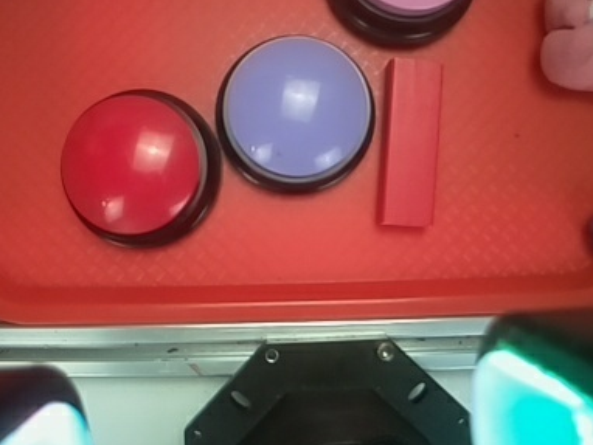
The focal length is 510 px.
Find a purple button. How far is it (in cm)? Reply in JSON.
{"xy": [295, 112], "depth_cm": 24.7}
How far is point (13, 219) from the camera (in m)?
0.276
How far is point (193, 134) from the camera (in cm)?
25.3
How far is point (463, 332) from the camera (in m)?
0.268
